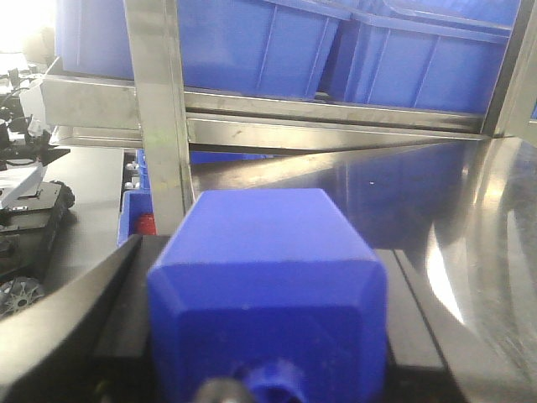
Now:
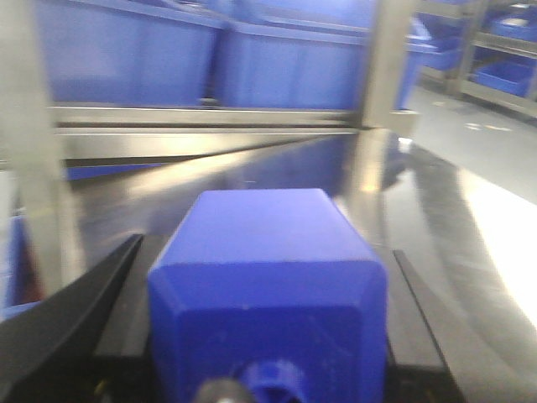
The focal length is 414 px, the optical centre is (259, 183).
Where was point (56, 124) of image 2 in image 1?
[184, 109]
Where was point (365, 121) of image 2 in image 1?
[497, 128]
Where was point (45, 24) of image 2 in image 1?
[184, 13]
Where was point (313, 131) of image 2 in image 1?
[434, 134]
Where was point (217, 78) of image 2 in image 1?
[336, 72]
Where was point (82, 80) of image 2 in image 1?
[210, 68]
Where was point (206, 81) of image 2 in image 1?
[324, 74]
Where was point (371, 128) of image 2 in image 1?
[502, 136]
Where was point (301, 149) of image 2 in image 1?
[420, 153]
